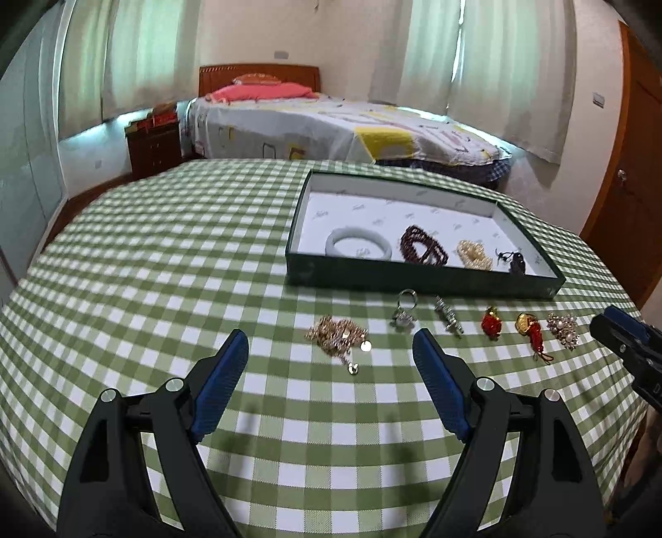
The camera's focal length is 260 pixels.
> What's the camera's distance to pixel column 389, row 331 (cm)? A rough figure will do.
19 centimeters.
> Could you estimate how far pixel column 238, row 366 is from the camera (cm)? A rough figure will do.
10 centimeters.
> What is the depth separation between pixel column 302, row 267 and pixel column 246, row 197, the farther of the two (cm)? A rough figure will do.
14 centimeters.
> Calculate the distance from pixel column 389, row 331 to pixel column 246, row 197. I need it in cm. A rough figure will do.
28 centimeters.
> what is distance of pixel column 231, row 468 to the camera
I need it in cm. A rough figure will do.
10 centimeters.
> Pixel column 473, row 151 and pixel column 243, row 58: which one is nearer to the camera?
Pixel column 473, row 151.
